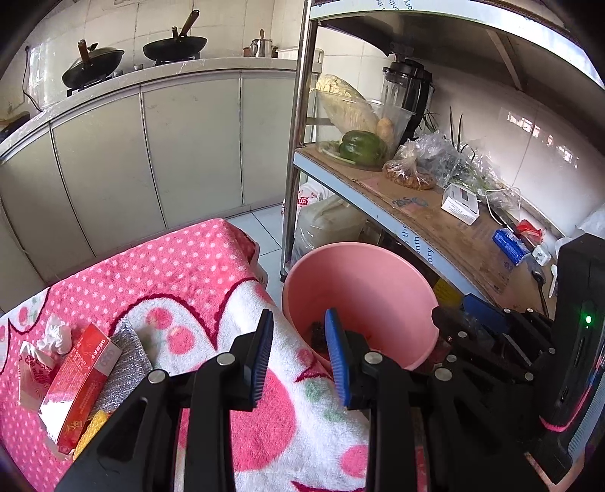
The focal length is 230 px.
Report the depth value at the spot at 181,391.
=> approximately 0.066 m
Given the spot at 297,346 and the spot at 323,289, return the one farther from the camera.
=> the spot at 323,289
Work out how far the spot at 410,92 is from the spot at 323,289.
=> approximately 0.519 m
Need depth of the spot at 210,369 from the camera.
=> approximately 0.070 m
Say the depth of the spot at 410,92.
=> approximately 0.423 m
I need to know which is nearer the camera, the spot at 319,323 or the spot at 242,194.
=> the spot at 319,323
